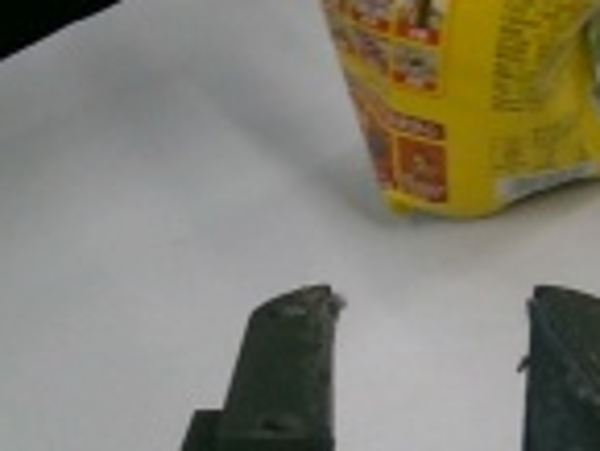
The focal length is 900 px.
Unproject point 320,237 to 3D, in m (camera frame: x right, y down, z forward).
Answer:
(0.008, 0.005, 0.329)

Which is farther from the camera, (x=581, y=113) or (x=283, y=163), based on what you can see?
(x=283, y=163)

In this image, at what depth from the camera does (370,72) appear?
11.03 inches

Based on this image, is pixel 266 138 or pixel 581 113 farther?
pixel 266 138

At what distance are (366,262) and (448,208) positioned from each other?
0.114ft

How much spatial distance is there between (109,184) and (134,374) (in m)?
0.103

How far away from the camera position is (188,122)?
39.9 centimetres

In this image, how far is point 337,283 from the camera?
0.311 m

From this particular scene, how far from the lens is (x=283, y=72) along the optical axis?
0.403 metres

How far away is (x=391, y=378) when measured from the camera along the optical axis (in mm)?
278

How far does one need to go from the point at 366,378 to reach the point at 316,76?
0.160m

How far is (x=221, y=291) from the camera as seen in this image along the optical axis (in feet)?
1.065

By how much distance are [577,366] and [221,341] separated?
230 millimetres

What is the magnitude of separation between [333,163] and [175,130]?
80 millimetres

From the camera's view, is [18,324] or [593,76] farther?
[18,324]

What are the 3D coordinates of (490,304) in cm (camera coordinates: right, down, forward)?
(6.2, 2.6, 28.7)

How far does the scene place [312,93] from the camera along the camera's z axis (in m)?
0.388

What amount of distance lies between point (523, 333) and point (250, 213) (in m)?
0.121

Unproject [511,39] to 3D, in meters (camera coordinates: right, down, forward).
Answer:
(0.057, -0.050, 0.244)

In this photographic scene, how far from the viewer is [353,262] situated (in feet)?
1.036

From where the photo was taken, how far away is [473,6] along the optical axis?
0.246 meters
